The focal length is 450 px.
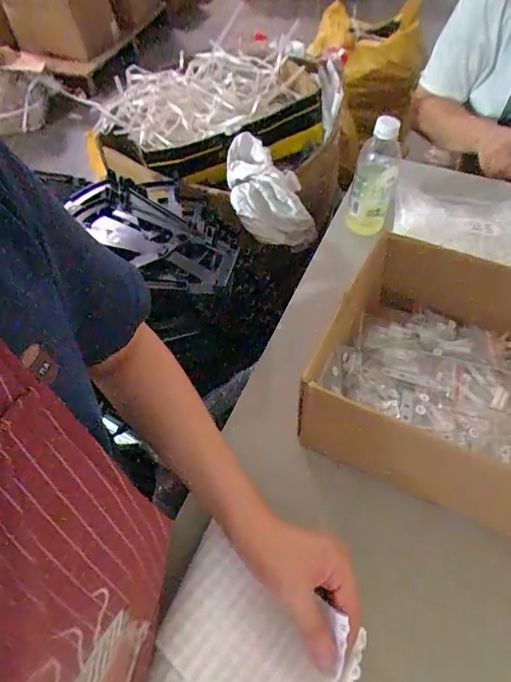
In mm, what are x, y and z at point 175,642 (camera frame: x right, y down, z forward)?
(-67, 255, 384)

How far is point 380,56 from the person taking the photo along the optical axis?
1.598m

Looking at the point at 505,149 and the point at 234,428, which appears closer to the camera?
the point at 234,428

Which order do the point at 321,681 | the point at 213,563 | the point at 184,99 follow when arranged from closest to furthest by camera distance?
the point at 321,681, the point at 213,563, the point at 184,99

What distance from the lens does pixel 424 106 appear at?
956 millimetres

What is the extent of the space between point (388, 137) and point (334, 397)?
0.418 meters

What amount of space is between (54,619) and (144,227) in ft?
1.857

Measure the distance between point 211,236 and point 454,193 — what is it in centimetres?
42.5

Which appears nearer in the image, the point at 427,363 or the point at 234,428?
the point at 427,363

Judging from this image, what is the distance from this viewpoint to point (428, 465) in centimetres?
42.8

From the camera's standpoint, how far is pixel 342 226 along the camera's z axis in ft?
2.369

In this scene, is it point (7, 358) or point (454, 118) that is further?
point (454, 118)

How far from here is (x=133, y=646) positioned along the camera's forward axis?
0.927 feet

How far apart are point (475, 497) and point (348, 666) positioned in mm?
186

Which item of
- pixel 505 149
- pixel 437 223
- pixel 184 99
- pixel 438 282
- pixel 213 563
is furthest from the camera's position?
pixel 184 99

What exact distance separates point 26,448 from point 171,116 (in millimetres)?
816

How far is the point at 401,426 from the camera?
40.4 cm

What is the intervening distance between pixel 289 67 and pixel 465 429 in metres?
0.909

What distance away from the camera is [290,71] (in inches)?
39.65

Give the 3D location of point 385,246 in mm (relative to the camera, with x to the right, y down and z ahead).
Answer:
(160, -117, 560)

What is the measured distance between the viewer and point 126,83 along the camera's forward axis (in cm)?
96.1

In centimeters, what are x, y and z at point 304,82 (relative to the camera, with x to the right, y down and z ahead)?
(10.2, -54.3, 95.2)

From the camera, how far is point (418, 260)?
55.5 centimetres
